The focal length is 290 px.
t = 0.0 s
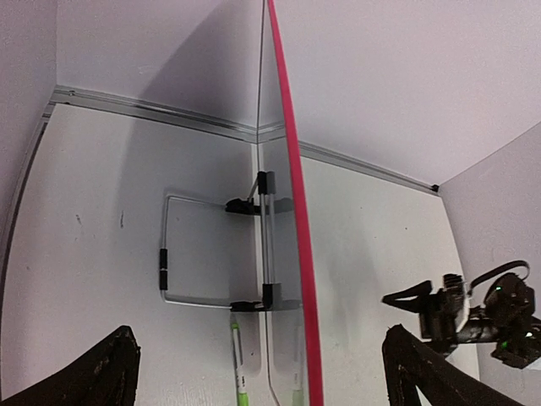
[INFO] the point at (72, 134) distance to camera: 382mm
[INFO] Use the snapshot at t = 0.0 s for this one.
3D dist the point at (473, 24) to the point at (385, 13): 187mm
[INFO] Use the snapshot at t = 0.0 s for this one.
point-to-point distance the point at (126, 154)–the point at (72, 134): 100mm
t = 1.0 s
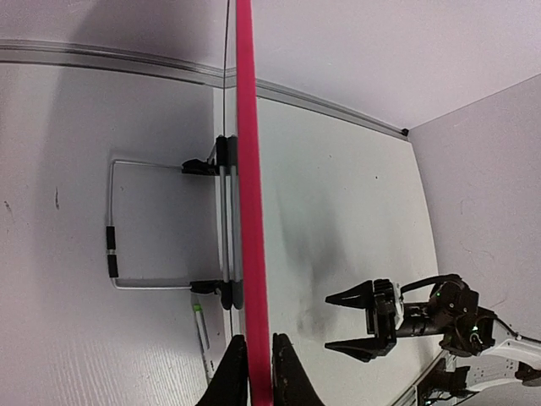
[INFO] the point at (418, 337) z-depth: 641mm
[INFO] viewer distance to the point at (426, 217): 811mm
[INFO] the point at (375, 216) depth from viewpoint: 626mm
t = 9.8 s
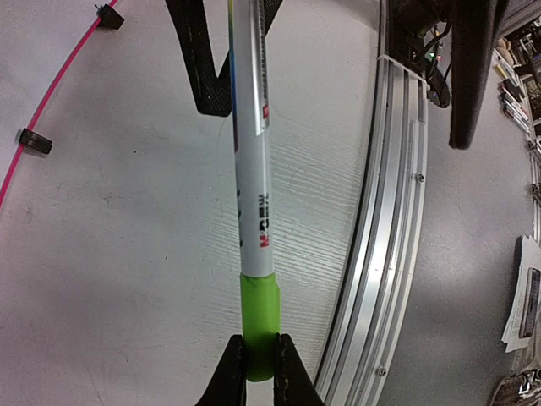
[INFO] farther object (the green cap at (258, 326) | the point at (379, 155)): the point at (379, 155)
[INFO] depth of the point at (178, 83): 272mm
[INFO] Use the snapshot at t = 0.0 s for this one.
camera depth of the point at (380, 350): 477mm
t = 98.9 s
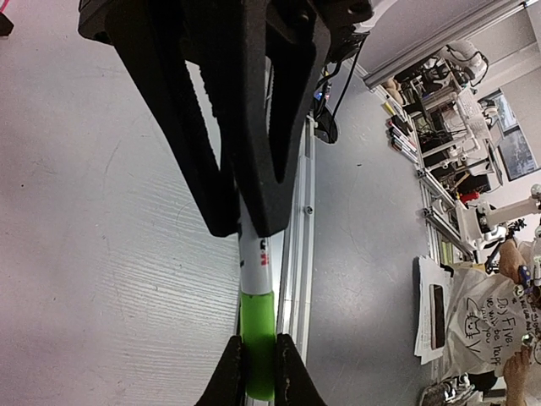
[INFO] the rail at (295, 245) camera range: 351mm
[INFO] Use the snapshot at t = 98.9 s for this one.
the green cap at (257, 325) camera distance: 84mm
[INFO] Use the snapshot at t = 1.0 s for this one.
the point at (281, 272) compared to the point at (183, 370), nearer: the point at (183, 370)
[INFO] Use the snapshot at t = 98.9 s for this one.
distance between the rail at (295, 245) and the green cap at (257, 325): 270mm
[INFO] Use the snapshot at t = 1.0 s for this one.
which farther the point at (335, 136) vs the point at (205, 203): the point at (335, 136)
